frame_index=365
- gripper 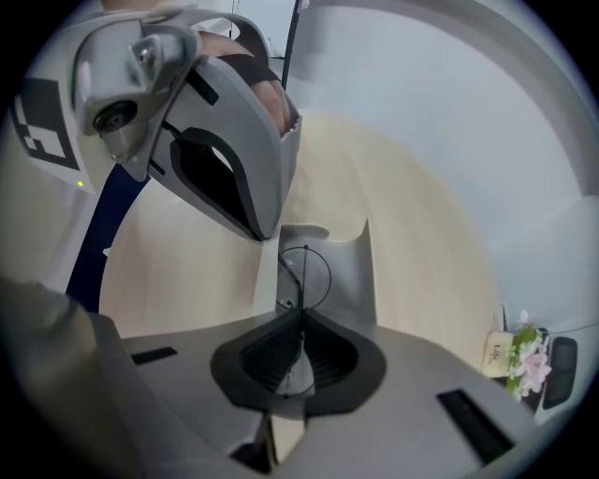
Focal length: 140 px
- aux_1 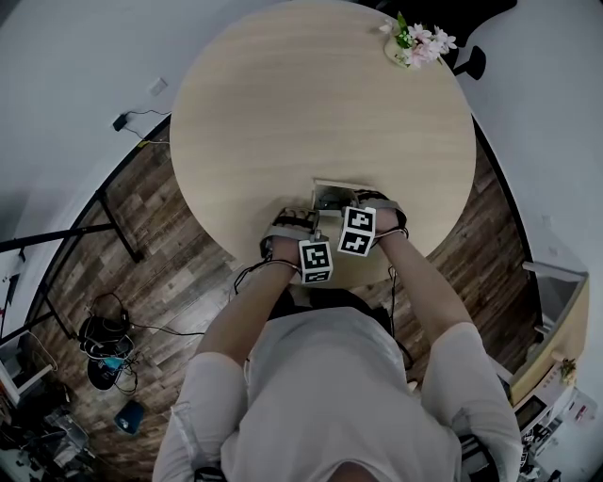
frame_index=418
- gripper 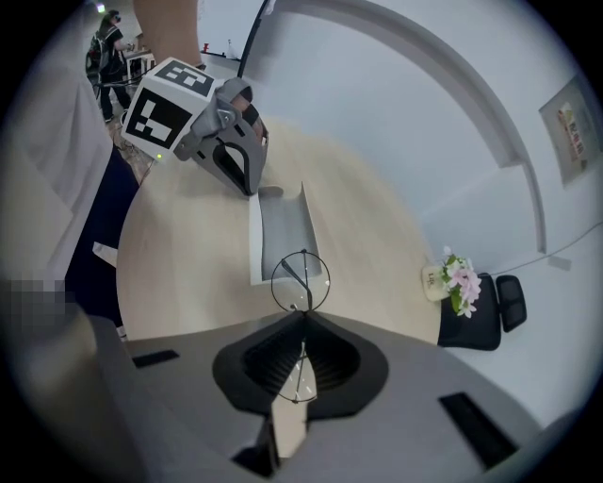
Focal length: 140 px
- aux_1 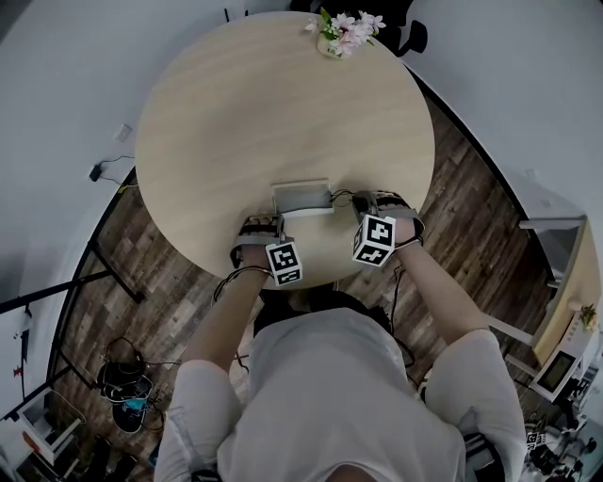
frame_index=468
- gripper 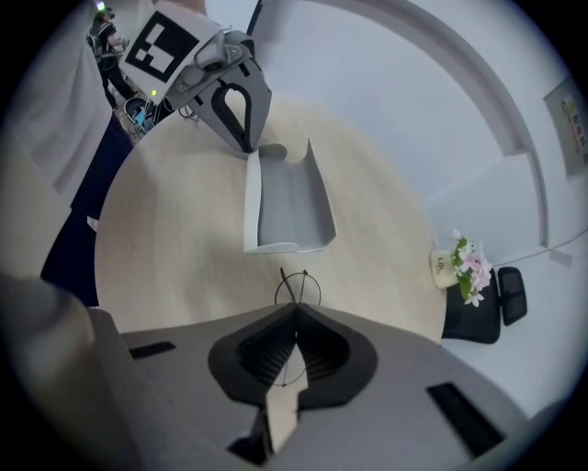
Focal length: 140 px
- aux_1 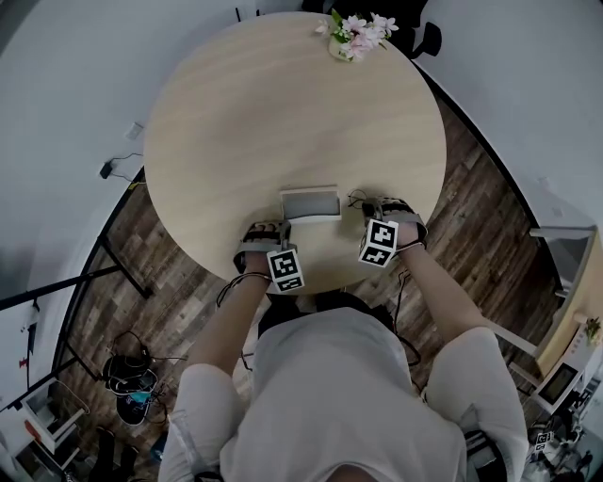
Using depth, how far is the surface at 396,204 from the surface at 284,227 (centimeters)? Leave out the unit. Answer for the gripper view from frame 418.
53.1
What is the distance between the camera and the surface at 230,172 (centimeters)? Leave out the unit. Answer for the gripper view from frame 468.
17.5
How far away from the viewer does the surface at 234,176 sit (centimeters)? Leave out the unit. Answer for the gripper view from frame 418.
18.9
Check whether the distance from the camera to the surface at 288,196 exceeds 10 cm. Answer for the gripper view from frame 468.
yes
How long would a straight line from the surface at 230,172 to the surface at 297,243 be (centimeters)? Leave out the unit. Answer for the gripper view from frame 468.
13.7
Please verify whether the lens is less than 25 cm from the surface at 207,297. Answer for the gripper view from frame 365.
yes
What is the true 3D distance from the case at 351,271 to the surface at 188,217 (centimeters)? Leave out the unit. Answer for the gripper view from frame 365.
18.8
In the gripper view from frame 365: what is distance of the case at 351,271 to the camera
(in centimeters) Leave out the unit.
14.4
